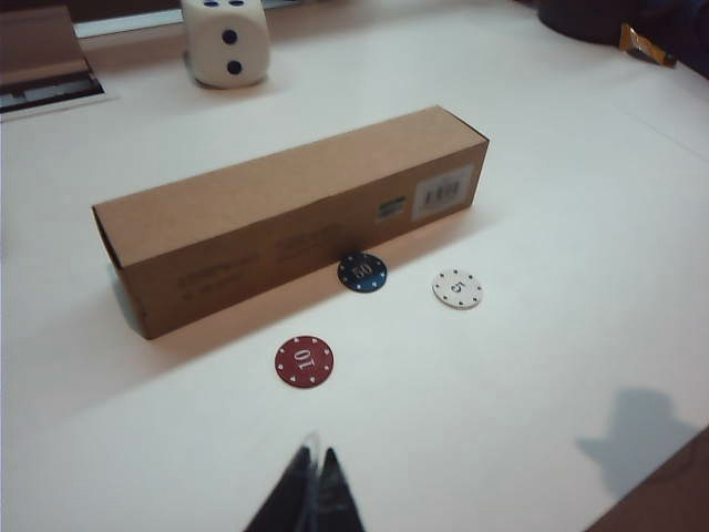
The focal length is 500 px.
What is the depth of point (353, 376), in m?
0.329
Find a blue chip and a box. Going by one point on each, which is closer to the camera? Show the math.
Blue chip: pixel (360, 270), depth ≈ 39.0 cm
Box: pixel (195, 244), depth ≈ 30.7 cm
Depths: 30.7 < 39.0
Closer: box
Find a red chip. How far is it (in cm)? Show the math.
Location: (304, 359)
Edge pixels: (275, 361), (332, 361)
Apparent size = 332 - 275 = 57 px
Real size ≈ 3.8 cm
Distance = focal length · real size / apparent size = 500 · 3.8 / 57 = 33.3 cm
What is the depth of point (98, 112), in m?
0.509
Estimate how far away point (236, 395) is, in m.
0.314
